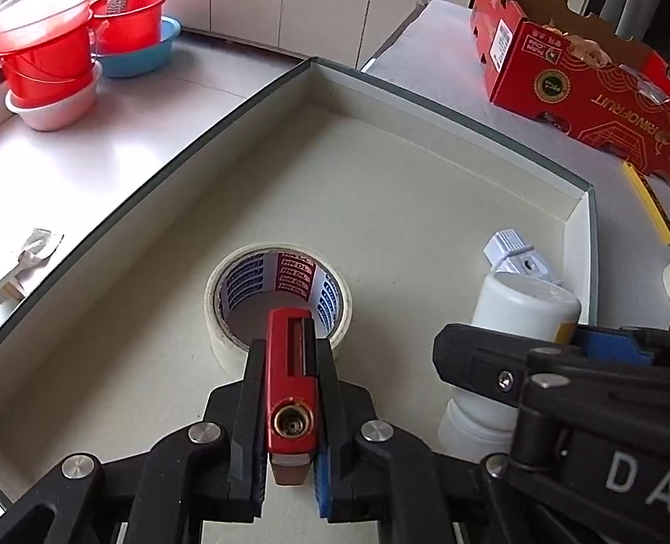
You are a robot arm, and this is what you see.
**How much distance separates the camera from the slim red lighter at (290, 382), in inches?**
Roughly 3.2 in from the viewpoint.

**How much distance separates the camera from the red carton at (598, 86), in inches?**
Roughly 11.1 in from the viewpoint.

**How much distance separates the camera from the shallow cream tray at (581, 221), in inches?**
Roughly 8.6 in from the viewpoint.

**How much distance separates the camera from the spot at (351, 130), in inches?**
Roughly 10.1 in from the viewpoint.

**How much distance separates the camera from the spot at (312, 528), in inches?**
Roughly 5.0 in from the viewpoint.

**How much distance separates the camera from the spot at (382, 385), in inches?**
Roughly 6.4 in from the viewpoint.

